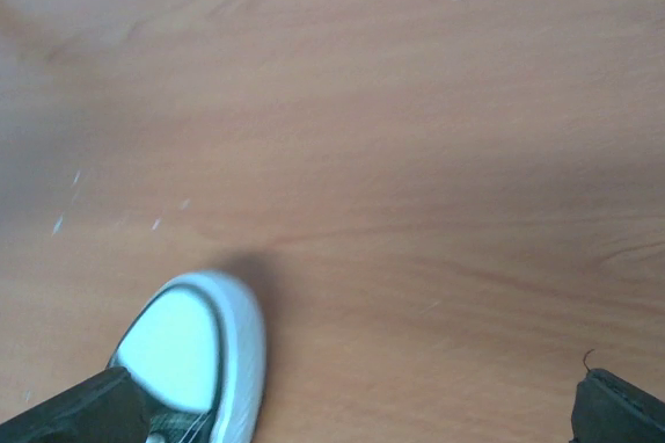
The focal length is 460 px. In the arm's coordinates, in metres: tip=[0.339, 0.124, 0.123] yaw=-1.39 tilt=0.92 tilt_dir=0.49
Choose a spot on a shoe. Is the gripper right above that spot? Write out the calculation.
Shoe: pixel (191, 349)
Spot straight below the gripper: (454, 413)
Gap right in the image ≈ -0.106 m
Gap up in the image ≈ 0.025 m
Image right, in the arm's axes = (cos(yaw), sin(yaw)) = (cos(-1.39), sin(-1.39)) = (0.180, -0.984)
Image up, in the arm's axes = (-sin(yaw), cos(yaw)) = (0.984, 0.180)
Move = gap right * image right + gap up * image up = -0.106 * (0.180, -0.984) + 0.025 * (0.984, 0.180) = (0.006, 0.109) m
New position = tip + move = (0.339, 0.124) + (0.006, 0.109) = (0.345, 0.233) m
Length of the move = sqrt(0.006^2 + 0.109^2) = 0.109 m
Lined up (within 0.02 m)? 0.109 >= 0.02, so no
